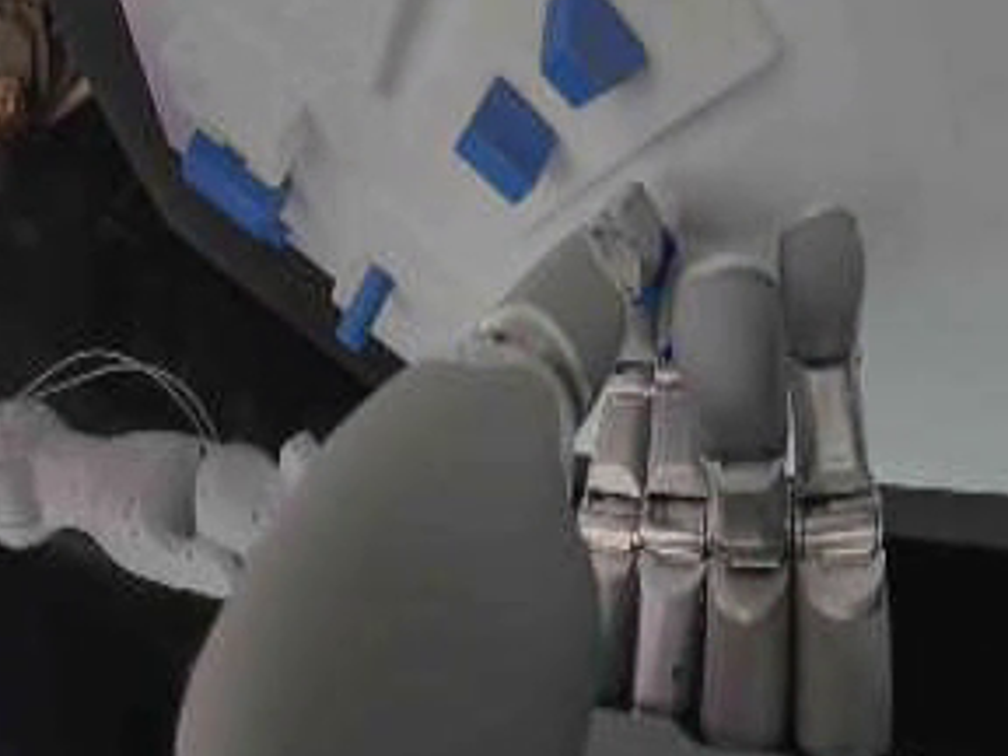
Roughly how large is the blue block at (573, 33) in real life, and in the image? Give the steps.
True size ≈ 1.8 cm
Edge pixels: (551, 5), (616, 87)
Size in the image = √((616 - 551)² + (87 - 5)²) = 105 px
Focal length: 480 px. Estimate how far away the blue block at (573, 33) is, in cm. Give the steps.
Distance = focal length · true size / size in the image = 480 · 1.8 / 105 = 8.2 cm
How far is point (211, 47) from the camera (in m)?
0.147
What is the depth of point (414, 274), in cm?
24.4
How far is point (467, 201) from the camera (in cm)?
17.1
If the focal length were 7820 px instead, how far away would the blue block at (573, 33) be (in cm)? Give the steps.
Distance = focal length · true size / size in the image = 7820 · 1.8 / 105 = 134.1 cm
